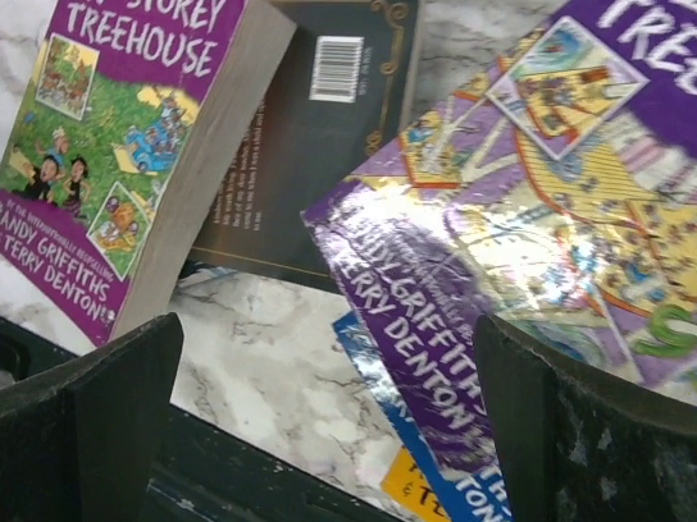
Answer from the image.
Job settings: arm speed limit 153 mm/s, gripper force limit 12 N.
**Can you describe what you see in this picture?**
Several books, including colourful purple-covered ones and a dark one lying face down, are spread on a white and grey marbled surface, with two dark gripper fingers in front.

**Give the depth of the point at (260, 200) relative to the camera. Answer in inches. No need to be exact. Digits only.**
10

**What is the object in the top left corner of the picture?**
A thick paperback book

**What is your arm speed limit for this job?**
Your arm speed limit for this job is 153 mm/s.

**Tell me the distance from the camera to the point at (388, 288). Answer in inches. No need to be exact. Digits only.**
8

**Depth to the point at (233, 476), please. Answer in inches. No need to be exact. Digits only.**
13

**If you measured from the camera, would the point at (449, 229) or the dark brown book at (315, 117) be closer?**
point at (449, 229)

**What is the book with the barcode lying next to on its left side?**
It is next to a thick purple and green Treehouse book.

